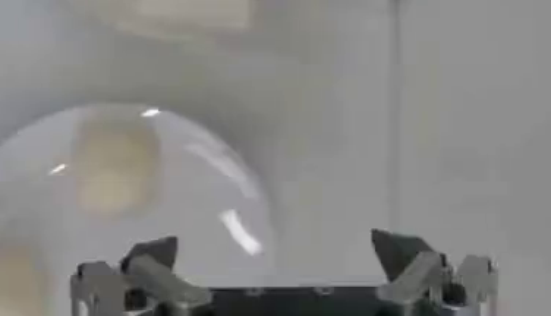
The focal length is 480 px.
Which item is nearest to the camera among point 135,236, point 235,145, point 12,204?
point 12,204

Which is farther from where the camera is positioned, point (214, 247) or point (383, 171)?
point (383, 171)

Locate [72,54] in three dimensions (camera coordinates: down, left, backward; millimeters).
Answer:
(-102, 202, -460)

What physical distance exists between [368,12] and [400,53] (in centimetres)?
6.7

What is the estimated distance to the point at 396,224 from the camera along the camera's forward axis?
589 mm

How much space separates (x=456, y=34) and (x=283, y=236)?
36.9 cm

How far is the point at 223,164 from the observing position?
1.617 feet

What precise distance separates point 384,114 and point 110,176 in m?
0.33

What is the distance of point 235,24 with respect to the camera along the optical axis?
0.33 metres

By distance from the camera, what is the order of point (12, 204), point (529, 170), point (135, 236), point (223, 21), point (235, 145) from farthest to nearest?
point (529, 170) > point (235, 145) > point (135, 236) > point (12, 204) > point (223, 21)

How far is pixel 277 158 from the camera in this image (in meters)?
0.54

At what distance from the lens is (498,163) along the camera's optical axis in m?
0.66

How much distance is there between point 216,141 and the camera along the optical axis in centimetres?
48.4

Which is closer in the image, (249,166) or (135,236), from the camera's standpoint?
(135,236)

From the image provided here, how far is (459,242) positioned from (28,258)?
19.44 inches

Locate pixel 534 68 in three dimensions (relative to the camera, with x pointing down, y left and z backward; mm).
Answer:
(-132, -379, -705)

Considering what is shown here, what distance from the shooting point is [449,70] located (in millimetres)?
641

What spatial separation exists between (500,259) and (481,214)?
66mm

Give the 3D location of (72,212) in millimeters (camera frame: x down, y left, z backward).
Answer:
(52, 192, -446)

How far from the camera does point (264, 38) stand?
543 millimetres

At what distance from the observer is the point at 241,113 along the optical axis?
0.52 meters

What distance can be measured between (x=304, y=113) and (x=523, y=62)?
369mm
